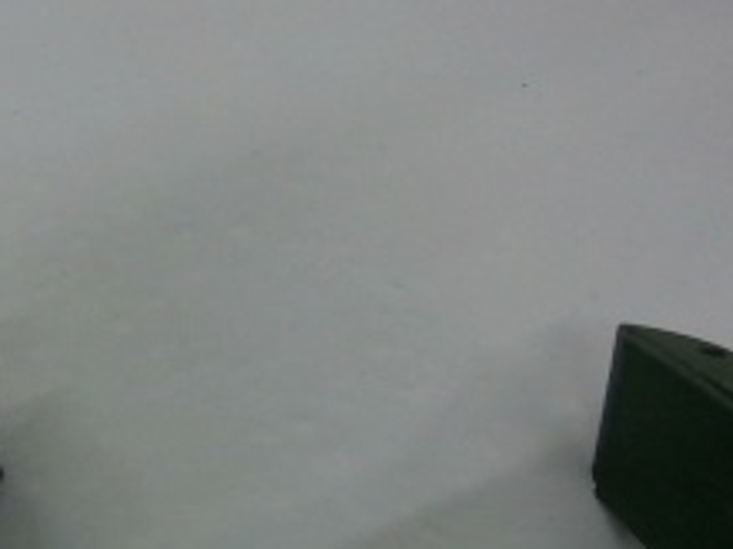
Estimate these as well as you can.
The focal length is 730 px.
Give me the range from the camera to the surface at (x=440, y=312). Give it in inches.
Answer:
Estimated at 5.6 in.
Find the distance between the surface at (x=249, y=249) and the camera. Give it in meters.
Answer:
The depth is 0.144 m.
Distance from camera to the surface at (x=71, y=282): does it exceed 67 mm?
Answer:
yes
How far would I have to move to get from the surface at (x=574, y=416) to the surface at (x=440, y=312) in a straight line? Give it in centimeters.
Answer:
Roughly 3.0 cm.
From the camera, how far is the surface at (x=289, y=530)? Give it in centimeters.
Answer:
About 11.7 cm from the camera.
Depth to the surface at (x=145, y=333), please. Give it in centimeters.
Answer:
Roughly 13.1 cm from the viewpoint.
